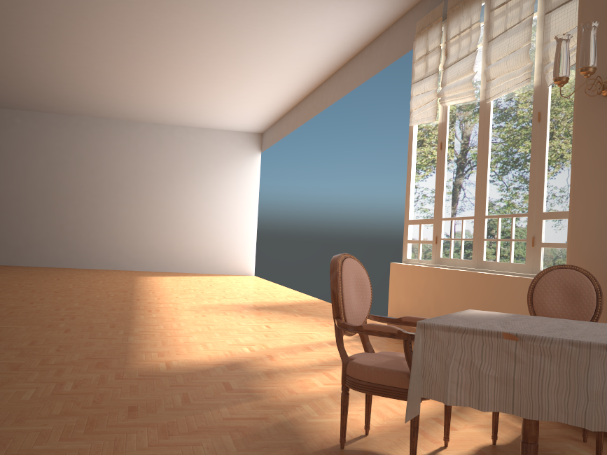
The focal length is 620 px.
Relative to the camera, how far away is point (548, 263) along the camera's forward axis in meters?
4.81

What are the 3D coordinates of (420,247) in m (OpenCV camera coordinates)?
(1.31, 0.22, 6.97)

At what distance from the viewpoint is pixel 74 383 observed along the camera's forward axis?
12.8ft

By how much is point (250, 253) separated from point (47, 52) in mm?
8223

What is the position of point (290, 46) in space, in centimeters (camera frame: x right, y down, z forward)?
(-20, -280, 961)

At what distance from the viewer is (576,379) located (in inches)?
87.6

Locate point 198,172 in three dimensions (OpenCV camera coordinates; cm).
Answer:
(-288, -151, 1697)

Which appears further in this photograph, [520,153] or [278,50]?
[278,50]

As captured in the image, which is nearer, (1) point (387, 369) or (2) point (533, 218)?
(1) point (387, 369)

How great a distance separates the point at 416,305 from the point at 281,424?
3.58m

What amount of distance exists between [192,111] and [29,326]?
959cm

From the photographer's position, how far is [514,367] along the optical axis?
233 centimetres

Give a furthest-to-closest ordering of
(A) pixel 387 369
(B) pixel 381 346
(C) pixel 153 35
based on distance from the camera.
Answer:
(C) pixel 153 35
(B) pixel 381 346
(A) pixel 387 369

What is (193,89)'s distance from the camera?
12659mm

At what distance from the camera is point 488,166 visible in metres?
5.71

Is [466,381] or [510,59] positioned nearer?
[466,381]

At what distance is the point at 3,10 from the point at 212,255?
940 cm

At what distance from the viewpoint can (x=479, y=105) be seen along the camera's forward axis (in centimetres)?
594

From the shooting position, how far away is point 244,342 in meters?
5.87

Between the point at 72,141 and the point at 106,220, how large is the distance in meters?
2.24

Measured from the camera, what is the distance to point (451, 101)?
6.31 m

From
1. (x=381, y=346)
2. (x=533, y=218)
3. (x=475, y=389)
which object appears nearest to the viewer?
(x=475, y=389)

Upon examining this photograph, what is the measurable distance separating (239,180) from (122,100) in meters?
4.28
